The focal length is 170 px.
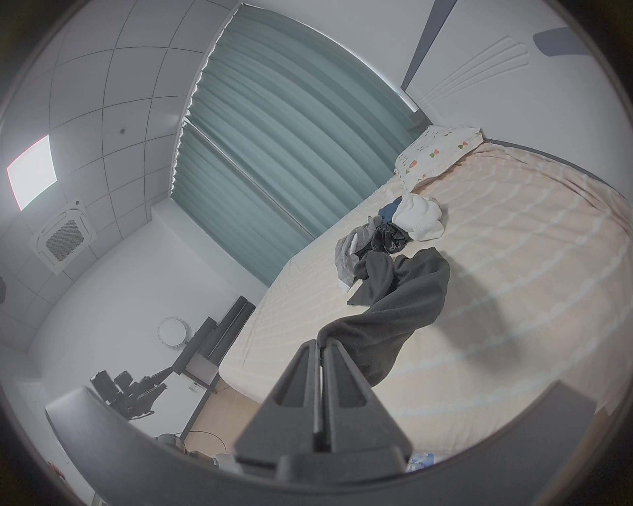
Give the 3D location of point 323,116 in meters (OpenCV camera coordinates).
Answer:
(0.072, -1.285, 1.337)

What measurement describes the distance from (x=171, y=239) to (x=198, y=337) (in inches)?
72.64

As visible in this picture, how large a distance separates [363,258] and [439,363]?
1.283 ft

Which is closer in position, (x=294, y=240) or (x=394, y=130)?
(x=394, y=130)

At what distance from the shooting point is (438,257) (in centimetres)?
28.6

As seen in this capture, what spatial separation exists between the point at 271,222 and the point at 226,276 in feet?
4.62

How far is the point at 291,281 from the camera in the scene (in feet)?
4.31

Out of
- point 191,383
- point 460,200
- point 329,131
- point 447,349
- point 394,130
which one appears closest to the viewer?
point 447,349

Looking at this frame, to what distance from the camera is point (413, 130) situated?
1183 millimetres

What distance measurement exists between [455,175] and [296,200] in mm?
1687

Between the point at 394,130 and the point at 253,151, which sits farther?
the point at 253,151

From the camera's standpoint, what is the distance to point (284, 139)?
5.132 feet

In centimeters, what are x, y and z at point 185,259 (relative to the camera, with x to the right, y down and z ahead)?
(-242.9, 11.0, 271.4)

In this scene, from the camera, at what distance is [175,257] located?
8.513 feet

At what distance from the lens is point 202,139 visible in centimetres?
176.9

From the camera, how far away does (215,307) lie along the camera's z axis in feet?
8.85

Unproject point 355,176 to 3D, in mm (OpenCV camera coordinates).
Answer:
(396, -776, 1609)

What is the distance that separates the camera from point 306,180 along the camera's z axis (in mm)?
1788

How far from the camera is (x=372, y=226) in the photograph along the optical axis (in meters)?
0.59

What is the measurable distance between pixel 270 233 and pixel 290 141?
127.7cm

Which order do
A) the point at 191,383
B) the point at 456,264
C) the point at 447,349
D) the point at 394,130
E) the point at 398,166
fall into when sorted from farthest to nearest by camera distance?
the point at 191,383 → the point at 394,130 → the point at 398,166 → the point at 456,264 → the point at 447,349

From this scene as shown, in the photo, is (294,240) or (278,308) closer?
(278,308)

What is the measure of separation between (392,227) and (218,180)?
247.4 cm
